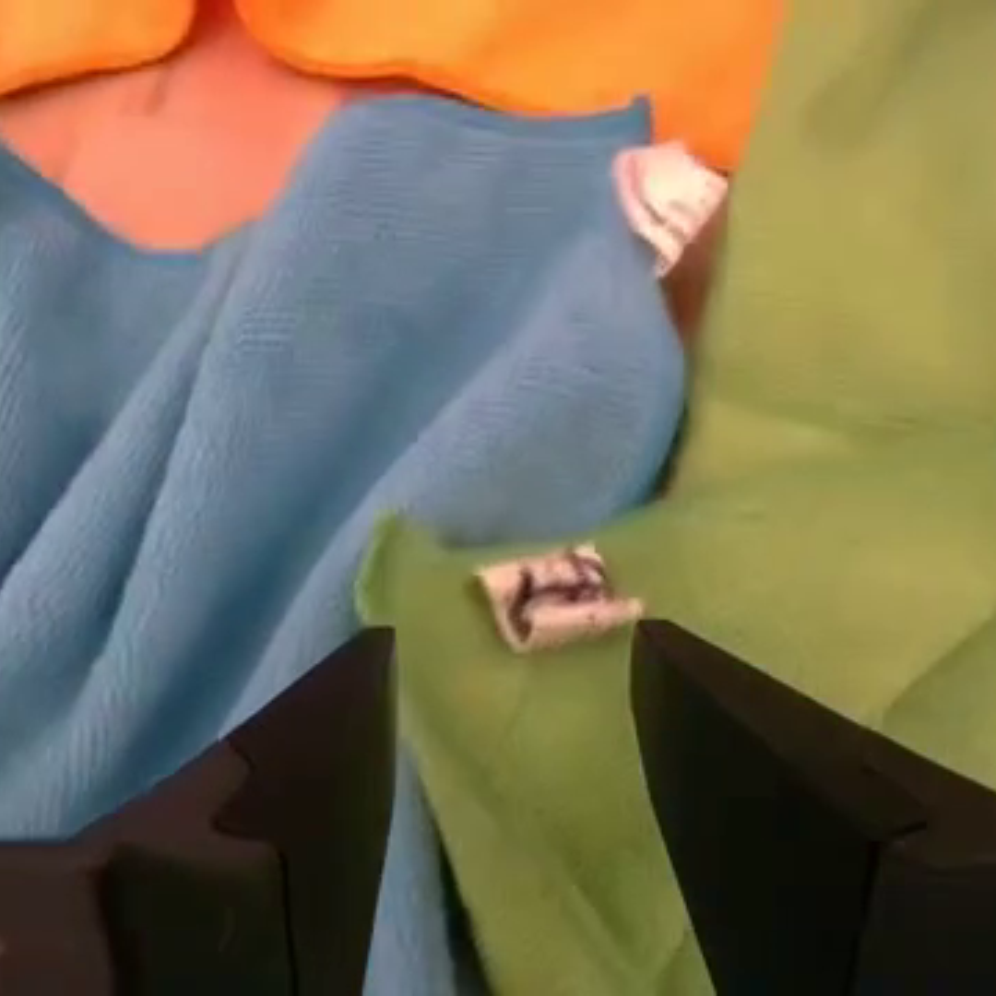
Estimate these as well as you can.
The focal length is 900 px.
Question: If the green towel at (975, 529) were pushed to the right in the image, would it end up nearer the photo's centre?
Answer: no

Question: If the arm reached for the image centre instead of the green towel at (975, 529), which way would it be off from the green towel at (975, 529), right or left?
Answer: left

